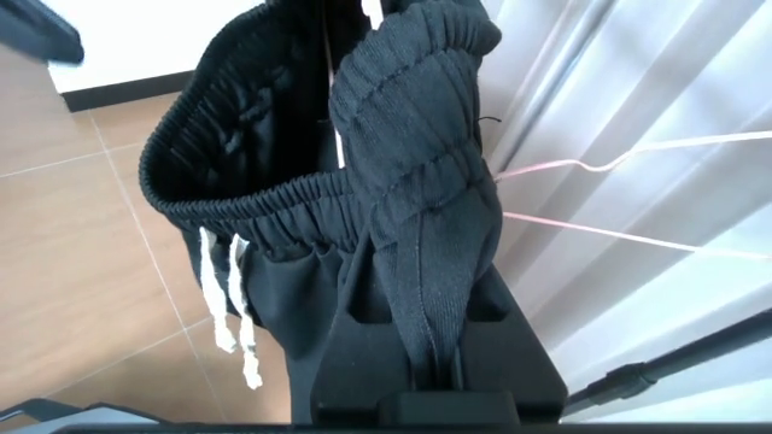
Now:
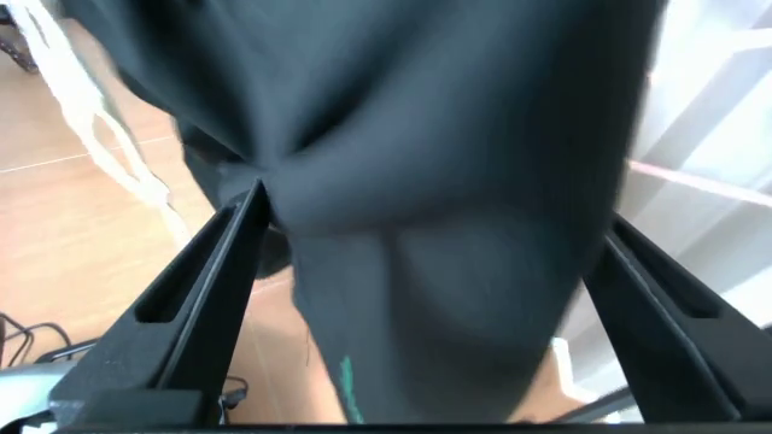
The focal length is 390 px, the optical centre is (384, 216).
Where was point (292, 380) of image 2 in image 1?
[243, 414]
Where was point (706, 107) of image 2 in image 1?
[614, 147]
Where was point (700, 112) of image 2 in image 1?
[609, 151]
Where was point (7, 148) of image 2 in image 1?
out of view
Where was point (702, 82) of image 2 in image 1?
[611, 126]
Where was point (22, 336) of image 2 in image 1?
out of view
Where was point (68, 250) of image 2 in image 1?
out of view
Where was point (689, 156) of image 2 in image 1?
[602, 186]
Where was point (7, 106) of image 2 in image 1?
out of view
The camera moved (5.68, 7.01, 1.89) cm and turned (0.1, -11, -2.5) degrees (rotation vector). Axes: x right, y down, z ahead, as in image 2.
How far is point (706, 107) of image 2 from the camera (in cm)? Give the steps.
Same point in image 1: (614, 147)
Lens distortion: small
With the camera's turn undone = (614, 147) rotated by (-0.1, 11, 2.5) degrees = (733, 151)
Parallax in y = 151 - 107 = 44 px
Pixels from centre = 151 - 216 = -65 px
Depth = (focal length * move down - pixels from centre * move ahead) / parallax = (390 * 7.01 - (-65) * 1.89) / 44 = (2733.9 - (-122.85)) / 44 = 2856.75 / 44 = 64.9 cm
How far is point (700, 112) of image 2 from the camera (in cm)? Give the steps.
Same point in image 1: (609, 151)
Lens distortion: small
With the camera's turn undone = (609, 151) rotated by (-0.1, 11, 2.5) degrees = (726, 155)
Parallax in y = 155 - 112 = 43 px
Pixels from centre = 155 - 216 = -61 px
Depth = (focal length * move down - pixels from centre * move ahead) / parallax = (390 * 7.01 - (-61) * 1.89) / 43 = (2733.9 - (-115.29)) / 43 = 2849.19 / 43 = 66.3 cm
